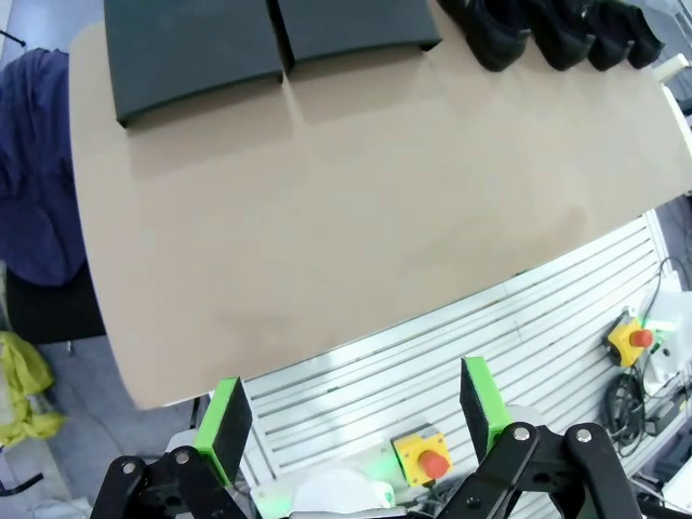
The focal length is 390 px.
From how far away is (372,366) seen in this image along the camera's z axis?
615 millimetres

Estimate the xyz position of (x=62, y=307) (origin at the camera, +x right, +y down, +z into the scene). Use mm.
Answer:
(-754, 106, 830)

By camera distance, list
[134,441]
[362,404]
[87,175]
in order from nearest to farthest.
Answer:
[87,175], [362,404], [134,441]

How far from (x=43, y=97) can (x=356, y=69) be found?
2.236 feet

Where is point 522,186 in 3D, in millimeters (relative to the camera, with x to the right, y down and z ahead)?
(260, -121, 543)

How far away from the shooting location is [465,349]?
0.645 meters

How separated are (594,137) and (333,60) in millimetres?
476

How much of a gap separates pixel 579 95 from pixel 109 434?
5.706ft

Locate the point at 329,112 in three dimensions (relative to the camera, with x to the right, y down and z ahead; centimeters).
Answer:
(-2.8, -20.9, 50.3)

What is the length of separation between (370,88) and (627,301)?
707mm

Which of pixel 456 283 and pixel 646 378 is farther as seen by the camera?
pixel 646 378

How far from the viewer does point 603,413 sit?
0.680 meters

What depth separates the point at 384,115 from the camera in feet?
1.694

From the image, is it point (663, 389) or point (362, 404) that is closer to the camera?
point (362, 404)

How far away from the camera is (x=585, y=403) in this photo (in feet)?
2.216

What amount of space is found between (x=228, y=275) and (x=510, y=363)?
1.667 ft

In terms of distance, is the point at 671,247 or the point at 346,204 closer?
the point at 346,204

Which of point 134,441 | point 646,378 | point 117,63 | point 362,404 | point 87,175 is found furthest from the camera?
point 134,441

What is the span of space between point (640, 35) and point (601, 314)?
63.2 cm

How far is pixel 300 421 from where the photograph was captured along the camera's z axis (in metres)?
0.585

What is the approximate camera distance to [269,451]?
1.872 ft

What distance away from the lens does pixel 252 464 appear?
0.562m

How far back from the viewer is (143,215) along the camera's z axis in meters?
0.446
